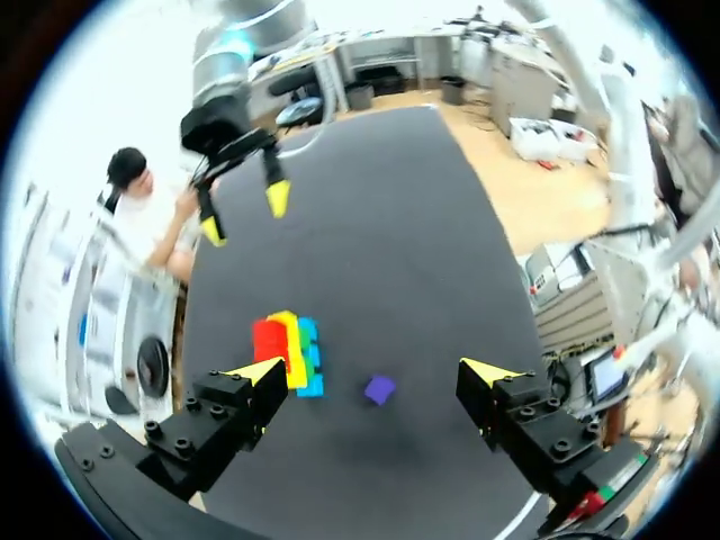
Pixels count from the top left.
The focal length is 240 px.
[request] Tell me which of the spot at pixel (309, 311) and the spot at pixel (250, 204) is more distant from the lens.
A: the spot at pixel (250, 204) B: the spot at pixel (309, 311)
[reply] A
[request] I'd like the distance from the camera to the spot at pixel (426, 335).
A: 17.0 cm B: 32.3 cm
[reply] B
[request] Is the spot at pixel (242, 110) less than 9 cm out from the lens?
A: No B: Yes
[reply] A
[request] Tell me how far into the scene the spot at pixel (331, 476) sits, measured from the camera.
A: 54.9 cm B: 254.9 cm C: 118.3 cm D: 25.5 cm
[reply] D
